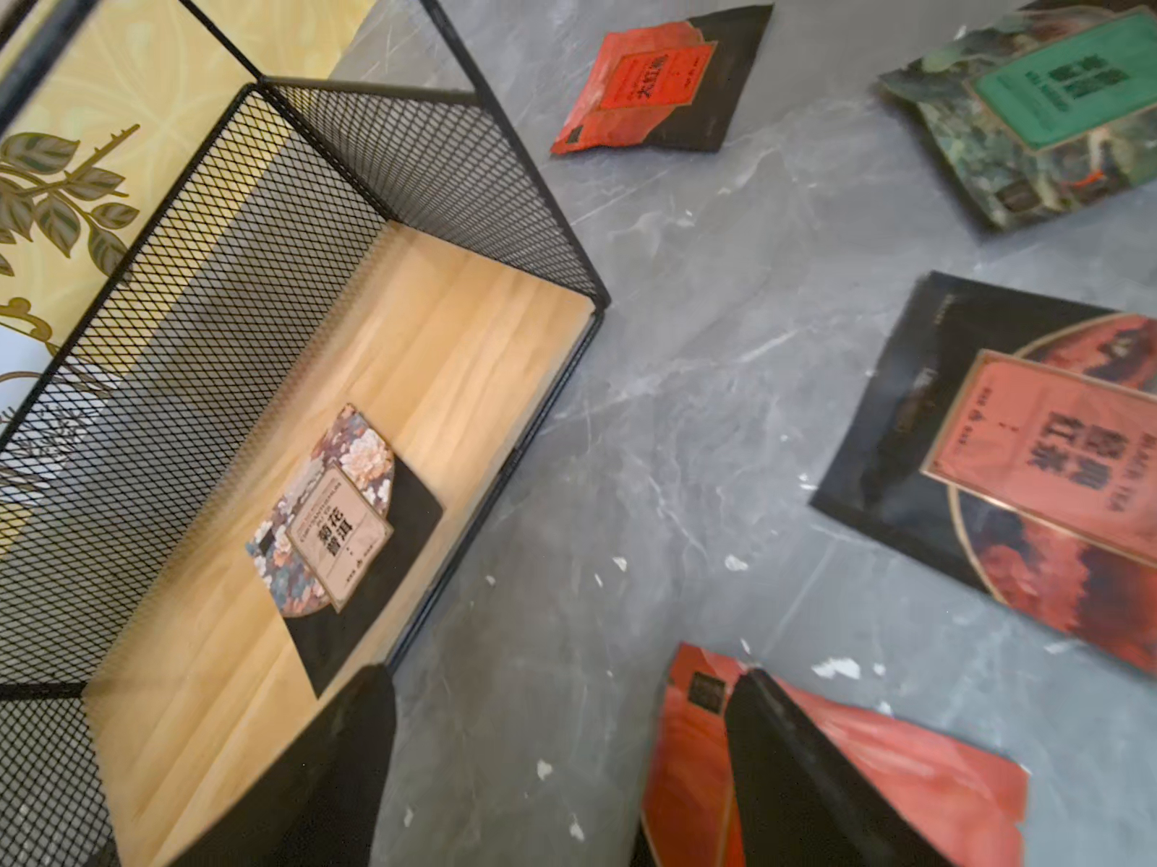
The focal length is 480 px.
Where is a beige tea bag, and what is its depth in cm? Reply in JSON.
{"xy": [334, 521], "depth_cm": 20.4}
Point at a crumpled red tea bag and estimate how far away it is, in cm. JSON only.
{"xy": [906, 772], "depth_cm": 11.5}
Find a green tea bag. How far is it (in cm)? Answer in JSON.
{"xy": [1056, 113], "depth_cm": 14.9}
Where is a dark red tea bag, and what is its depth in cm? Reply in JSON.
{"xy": [1071, 480], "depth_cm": 12.0}
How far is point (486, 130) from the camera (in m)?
0.137
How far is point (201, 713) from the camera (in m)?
0.205
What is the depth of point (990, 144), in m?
0.154
